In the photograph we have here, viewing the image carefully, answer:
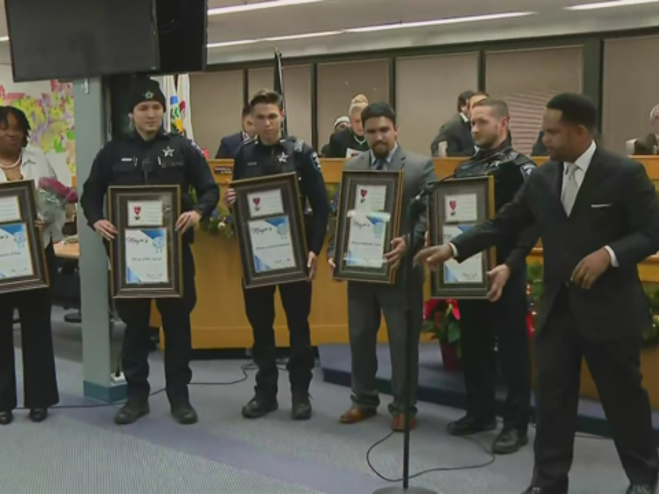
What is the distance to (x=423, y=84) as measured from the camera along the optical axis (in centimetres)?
1132

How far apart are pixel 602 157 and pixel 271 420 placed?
2.17m

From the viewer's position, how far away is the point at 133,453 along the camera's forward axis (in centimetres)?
349

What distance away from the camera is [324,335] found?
5.20m

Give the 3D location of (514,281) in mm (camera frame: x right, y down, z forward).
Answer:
(840, 159, 3471)

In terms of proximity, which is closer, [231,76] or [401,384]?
[401,384]

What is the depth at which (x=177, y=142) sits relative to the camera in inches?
155

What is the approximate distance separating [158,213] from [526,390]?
6.43ft

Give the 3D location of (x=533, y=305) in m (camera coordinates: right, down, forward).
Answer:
(1.06, 0.30, 3.95)

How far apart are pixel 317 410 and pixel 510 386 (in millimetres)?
1112

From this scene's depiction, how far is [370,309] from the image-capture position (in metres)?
3.82

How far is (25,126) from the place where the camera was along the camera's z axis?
405 cm

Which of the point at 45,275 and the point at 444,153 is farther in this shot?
the point at 444,153

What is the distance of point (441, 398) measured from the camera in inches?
165

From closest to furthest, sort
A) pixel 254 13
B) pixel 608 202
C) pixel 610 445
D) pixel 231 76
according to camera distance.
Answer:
1. pixel 608 202
2. pixel 610 445
3. pixel 254 13
4. pixel 231 76

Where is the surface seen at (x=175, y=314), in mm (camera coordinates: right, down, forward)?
(-786, 346, 3916)

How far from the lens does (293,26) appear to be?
1032 centimetres

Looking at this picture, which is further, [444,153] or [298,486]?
[444,153]

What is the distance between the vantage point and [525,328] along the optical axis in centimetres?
350

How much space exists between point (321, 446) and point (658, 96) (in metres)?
7.91

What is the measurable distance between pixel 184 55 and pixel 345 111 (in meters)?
8.08

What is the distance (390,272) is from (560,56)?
7.64 meters

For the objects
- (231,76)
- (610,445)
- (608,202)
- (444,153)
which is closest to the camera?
(608,202)
